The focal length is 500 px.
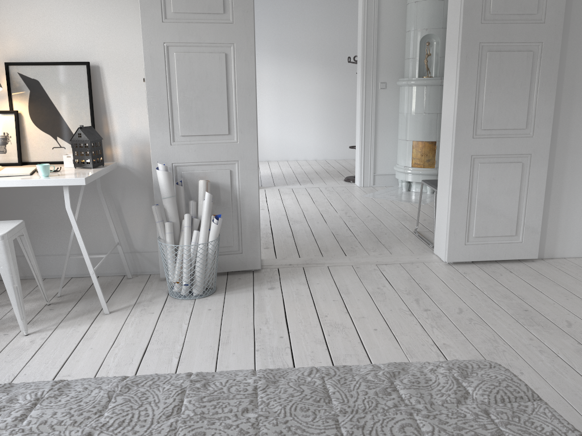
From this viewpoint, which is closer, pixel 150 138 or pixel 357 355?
pixel 357 355

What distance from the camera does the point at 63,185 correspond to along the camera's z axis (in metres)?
2.60

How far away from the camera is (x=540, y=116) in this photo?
3.34m

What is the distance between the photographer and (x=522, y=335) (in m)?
2.52

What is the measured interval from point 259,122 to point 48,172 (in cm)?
653

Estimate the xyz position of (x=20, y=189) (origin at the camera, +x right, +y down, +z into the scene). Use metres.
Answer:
(-1.74, -0.17, 3.25)

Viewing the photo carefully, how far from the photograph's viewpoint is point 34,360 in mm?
2329

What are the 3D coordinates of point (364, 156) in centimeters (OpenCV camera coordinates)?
(94, -76, 645)

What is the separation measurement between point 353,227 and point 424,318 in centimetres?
191

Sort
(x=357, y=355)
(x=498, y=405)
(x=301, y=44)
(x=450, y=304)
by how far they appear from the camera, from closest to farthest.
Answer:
(x=498, y=405) < (x=357, y=355) < (x=450, y=304) < (x=301, y=44)

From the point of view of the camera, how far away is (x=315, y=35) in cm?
871

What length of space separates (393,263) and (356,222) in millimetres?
1192

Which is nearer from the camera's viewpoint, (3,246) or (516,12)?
(3,246)

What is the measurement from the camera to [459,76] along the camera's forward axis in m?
3.24

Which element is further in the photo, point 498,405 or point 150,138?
point 150,138

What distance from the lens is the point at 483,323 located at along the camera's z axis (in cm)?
265

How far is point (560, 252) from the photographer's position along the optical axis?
366 centimetres

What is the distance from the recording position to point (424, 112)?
228 inches

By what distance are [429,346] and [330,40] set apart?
288 inches

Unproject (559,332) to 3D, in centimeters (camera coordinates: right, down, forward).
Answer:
(135, 59, 254)

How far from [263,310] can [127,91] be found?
1.61 metres

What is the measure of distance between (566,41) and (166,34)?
2.56m

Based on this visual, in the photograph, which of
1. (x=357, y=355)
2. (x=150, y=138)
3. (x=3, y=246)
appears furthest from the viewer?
(x=150, y=138)
